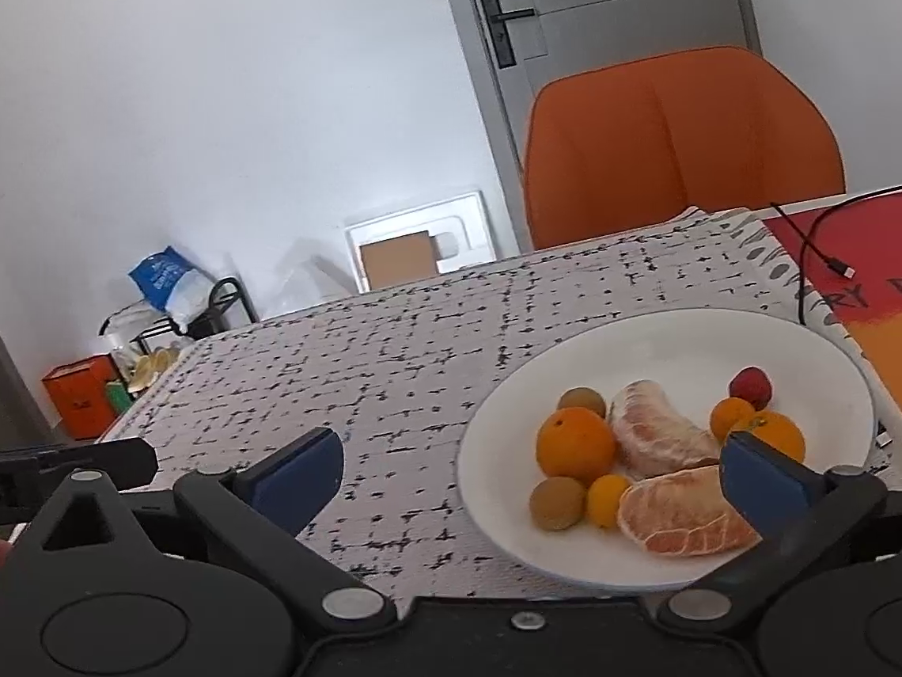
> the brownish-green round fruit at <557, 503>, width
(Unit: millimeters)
Approximately 26 mm.
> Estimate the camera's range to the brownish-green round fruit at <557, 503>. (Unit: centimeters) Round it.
Looks like 26 cm.
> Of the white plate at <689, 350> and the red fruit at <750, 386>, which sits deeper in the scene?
Looks like the white plate.
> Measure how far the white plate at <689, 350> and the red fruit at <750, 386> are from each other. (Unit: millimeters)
Around 58 mm.
